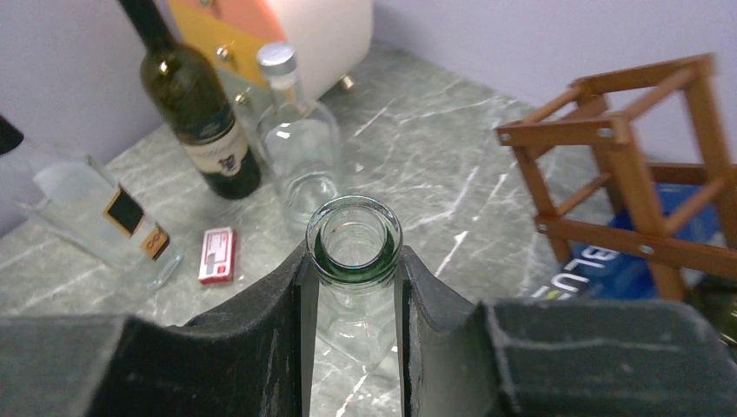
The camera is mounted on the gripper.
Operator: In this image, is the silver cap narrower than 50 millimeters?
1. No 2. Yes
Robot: 2.
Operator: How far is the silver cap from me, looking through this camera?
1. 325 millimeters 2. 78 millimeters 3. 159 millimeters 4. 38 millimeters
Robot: 1.
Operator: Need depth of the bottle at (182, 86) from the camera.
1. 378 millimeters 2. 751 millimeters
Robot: 1.
